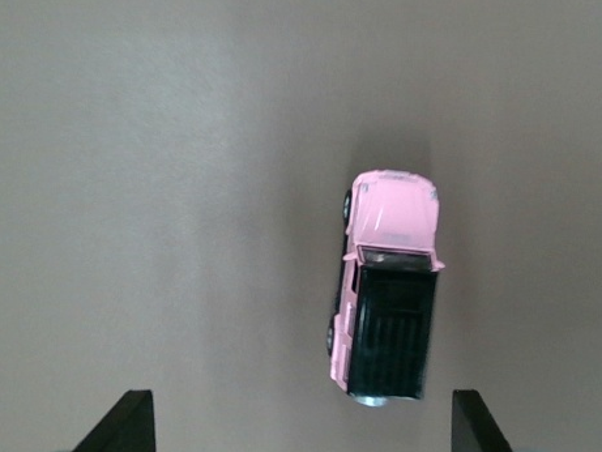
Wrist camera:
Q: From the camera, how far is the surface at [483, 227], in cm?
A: 32 cm
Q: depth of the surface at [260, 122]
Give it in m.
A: 0.30 m
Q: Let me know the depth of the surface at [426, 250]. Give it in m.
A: 0.28 m
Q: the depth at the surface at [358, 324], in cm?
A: 26 cm
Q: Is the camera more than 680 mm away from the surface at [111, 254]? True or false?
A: False
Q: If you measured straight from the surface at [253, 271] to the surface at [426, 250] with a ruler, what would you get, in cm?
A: 10 cm
